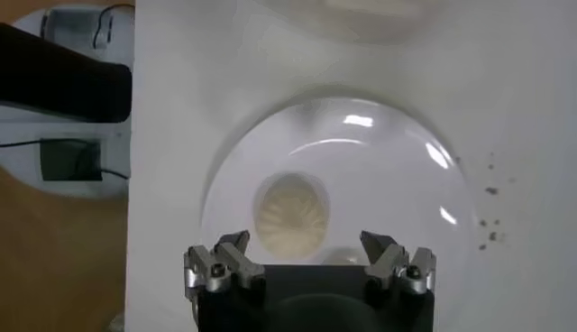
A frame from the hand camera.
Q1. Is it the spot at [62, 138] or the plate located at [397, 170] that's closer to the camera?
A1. The plate located at [397, 170]

